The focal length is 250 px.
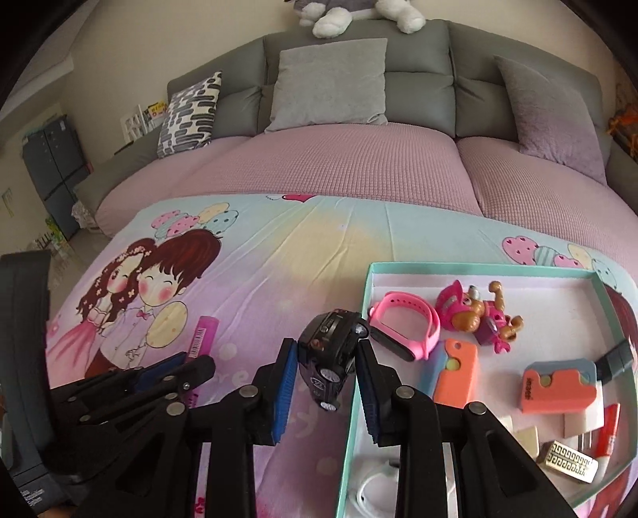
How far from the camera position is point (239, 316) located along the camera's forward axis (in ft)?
0.759

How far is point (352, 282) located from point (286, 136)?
595 mm

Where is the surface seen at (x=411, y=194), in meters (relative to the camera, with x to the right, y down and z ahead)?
(0.141, -0.140, 0.357)

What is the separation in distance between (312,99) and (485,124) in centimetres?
57.2

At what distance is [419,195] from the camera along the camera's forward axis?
35.5 cm

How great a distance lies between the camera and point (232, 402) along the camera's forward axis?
0.234 feet

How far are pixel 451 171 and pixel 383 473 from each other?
0.497 m

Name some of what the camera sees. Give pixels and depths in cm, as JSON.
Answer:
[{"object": "grey sofa", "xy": [420, 99], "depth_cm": 60.1}, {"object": "teal box", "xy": [478, 269], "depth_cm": 19.3}, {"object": "black toy car", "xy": [333, 351], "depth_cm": 10.4}, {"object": "pink watch", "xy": [406, 323], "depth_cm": 19.7}]

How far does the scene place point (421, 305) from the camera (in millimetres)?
186

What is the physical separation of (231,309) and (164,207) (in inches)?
15.50

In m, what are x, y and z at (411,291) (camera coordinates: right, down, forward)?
(0.081, 0.009, 0.216)

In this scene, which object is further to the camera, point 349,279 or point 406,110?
point 406,110

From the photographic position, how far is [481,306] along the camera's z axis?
0.161 meters

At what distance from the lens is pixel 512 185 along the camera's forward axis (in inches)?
13.50

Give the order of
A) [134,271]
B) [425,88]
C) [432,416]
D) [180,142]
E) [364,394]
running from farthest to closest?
[180,142], [425,88], [134,271], [364,394], [432,416]

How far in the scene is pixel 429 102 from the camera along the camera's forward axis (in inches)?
23.65

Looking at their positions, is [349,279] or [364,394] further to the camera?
[349,279]

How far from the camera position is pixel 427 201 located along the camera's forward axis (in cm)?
34.7
